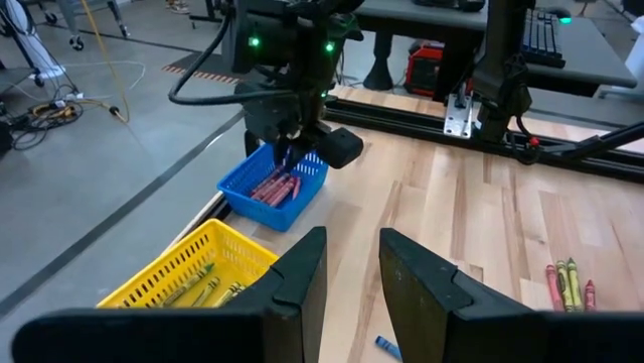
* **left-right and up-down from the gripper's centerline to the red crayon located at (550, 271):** right by 27.7cm and down by 19.0cm
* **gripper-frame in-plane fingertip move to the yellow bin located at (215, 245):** left by 14.8cm and down by 15.6cm
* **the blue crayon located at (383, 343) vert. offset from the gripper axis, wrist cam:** down by 21.7cm
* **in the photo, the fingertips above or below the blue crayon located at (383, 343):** above
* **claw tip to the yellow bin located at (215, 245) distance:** 33.9cm
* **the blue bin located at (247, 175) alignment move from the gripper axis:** left by 13.0cm and down by 10.2cm
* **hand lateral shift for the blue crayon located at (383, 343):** right by 5.1cm
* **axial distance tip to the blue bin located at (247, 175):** 37.5cm
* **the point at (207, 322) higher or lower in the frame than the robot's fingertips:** lower
